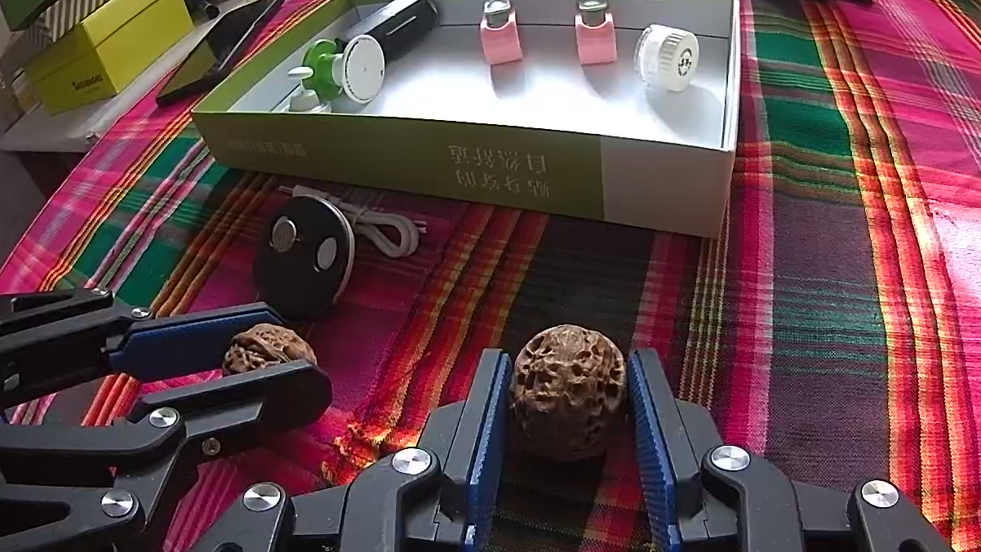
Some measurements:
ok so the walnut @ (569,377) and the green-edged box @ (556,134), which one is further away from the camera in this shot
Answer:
green-edged box
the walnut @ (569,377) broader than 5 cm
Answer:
No
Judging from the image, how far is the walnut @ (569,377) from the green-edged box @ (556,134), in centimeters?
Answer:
7.1
